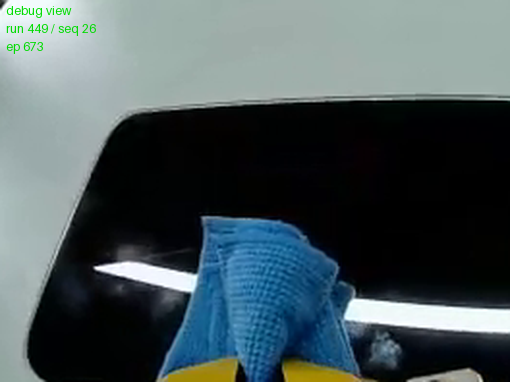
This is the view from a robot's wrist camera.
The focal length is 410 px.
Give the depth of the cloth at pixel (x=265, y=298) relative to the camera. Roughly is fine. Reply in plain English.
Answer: From the viewpoint of this photo, the cloth at pixel (x=265, y=298) is 103 millimeters away.
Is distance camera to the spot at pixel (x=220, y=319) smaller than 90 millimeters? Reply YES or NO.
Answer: NO
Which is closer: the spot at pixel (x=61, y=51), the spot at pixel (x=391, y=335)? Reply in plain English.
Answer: Of the spot at pixel (x=61, y=51) and the spot at pixel (x=391, y=335), the one in front from the camera's view is the spot at pixel (x=391, y=335).
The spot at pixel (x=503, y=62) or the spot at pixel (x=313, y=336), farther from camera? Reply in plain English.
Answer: Measured from the camera, the farther of the spot at pixel (x=503, y=62) and the spot at pixel (x=313, y=336) is the spot at pixel (x=503, y=62).
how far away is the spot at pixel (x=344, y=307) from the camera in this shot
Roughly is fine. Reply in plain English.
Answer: The spot at pixel (x=344, y=307) has a depth from the camera of 128 millimeters.
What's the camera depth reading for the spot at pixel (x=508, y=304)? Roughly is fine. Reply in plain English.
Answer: The z-distance from the camera to the spot at pixel (x=508, y=304) is 107 millimeters.
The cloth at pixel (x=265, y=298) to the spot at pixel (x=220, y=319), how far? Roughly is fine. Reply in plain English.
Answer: A straight line from the cloth at pixel (x=265, y=298) to the spot at pixel (x=220, y=319) would be 18 millimeters long.
